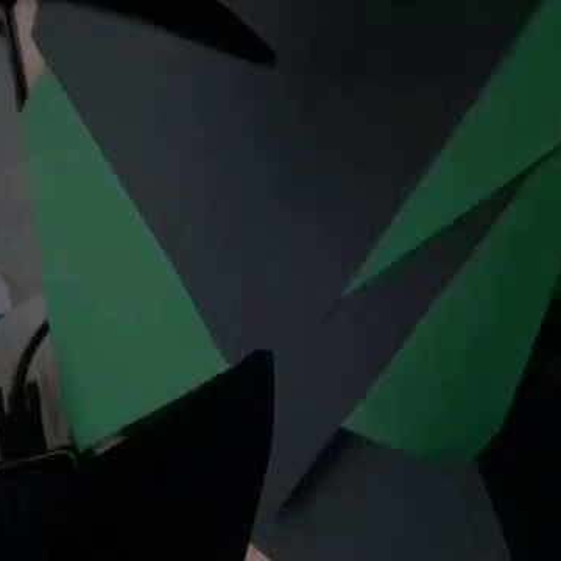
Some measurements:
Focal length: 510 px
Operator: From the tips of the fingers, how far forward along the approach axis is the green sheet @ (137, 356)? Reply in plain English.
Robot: The forward offset of the green sheet @ (137, 356) from the gripper's fingertips along the gripper's pointing direction is 11 cm.
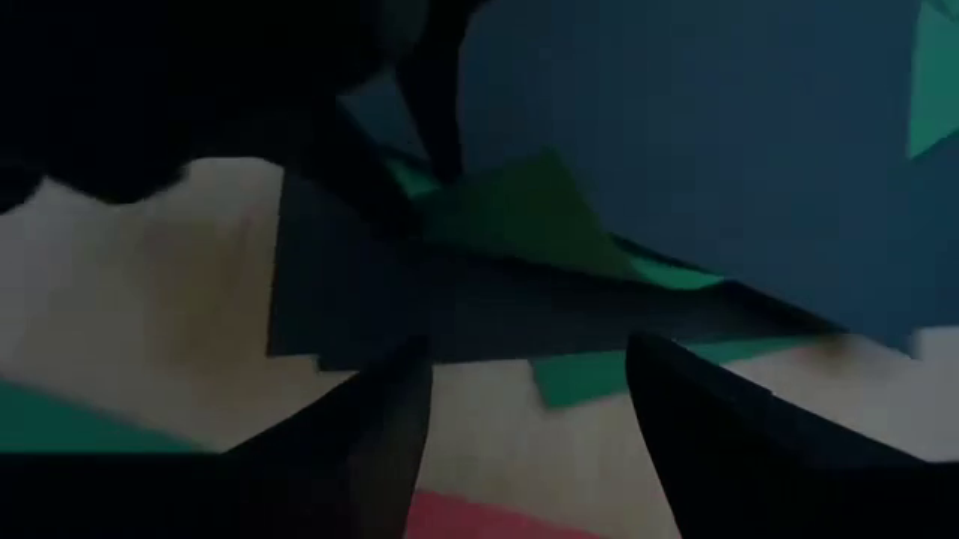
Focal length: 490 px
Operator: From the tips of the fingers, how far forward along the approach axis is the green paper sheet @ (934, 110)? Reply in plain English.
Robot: The forward offset of the green paper sheet @ (934, 110) from the gripper's fingertips along the gripper's pointing direction is 13 cm.
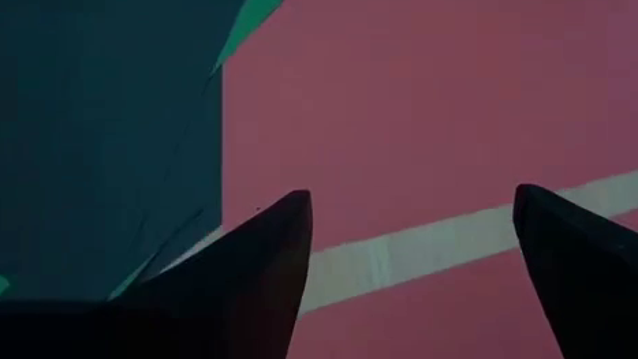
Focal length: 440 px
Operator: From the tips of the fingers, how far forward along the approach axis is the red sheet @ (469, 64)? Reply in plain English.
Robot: The forward offset of the red sheet @ (469, 64) from the gripper's fingertips along the gripper's pointing direction is 12 cm.
